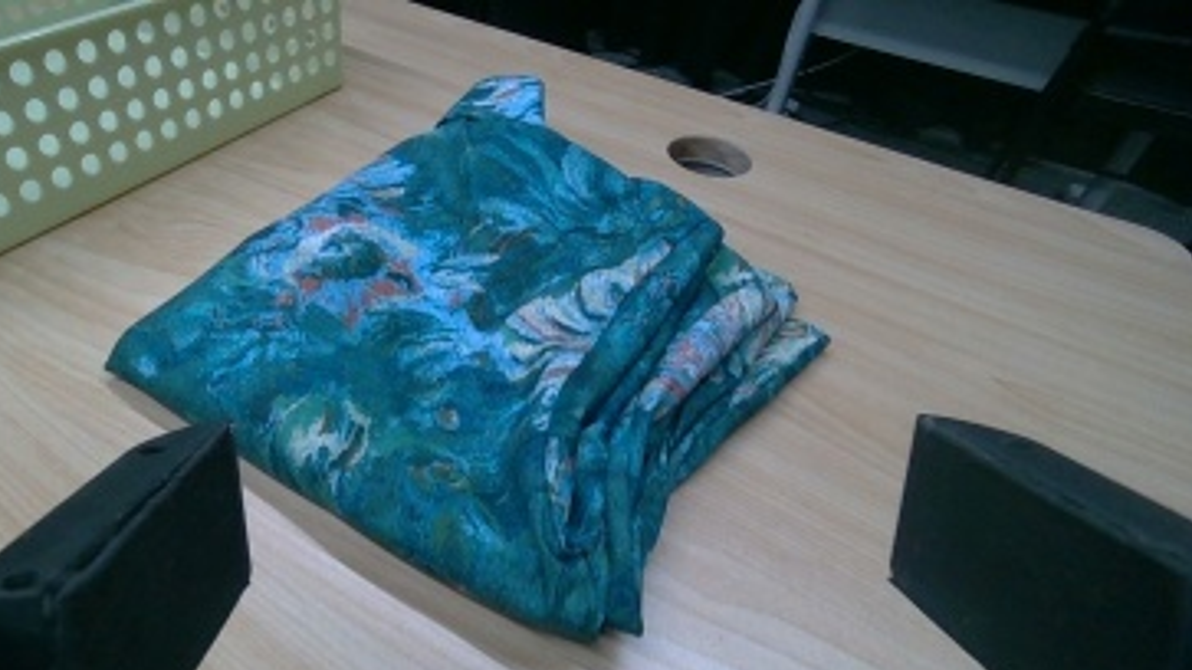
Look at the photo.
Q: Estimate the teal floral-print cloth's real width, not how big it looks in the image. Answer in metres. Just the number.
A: 0.189
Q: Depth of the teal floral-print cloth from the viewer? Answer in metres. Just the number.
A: 0.276
